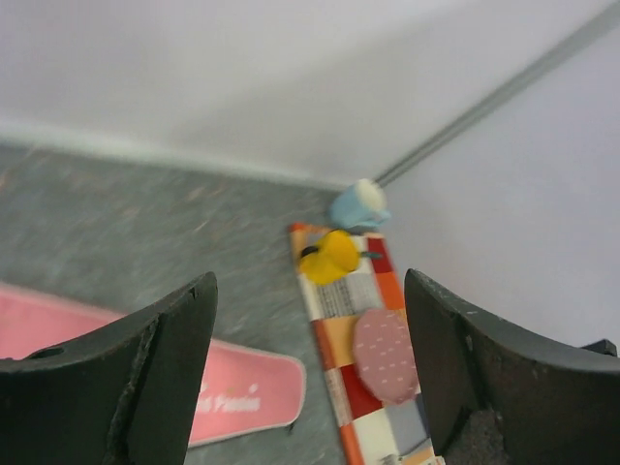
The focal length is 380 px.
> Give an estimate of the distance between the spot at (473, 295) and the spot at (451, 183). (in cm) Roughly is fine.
~26 centimetres
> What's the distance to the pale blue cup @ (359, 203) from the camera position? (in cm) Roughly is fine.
~81 centimetres
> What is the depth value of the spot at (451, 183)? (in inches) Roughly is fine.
~35 inches
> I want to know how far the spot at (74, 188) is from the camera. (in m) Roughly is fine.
~0.54 metres
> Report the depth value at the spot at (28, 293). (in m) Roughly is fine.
~0.45 metres
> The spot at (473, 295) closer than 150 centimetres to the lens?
yes
